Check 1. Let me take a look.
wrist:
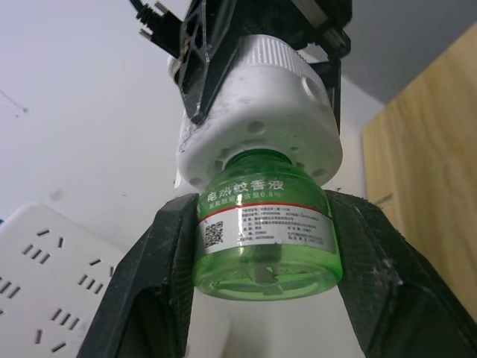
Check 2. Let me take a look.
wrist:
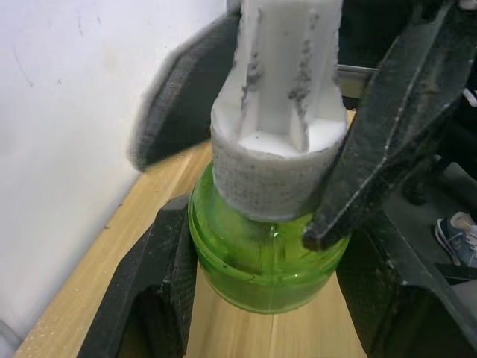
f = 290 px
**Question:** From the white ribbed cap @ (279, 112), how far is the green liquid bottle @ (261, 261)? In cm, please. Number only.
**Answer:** 3.1

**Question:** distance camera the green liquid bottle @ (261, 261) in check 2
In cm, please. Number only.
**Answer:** 6.2

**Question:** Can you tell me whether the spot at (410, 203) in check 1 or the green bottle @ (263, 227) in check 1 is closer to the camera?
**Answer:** green bottle @ (263, 227) in check 1

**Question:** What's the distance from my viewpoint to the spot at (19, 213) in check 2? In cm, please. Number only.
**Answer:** 22.6

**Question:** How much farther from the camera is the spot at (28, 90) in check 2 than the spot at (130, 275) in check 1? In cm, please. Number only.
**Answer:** 16.1

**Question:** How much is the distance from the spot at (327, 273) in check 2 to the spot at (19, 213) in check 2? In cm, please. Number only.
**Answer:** 25.0

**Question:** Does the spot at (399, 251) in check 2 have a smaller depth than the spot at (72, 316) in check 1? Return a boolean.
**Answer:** True

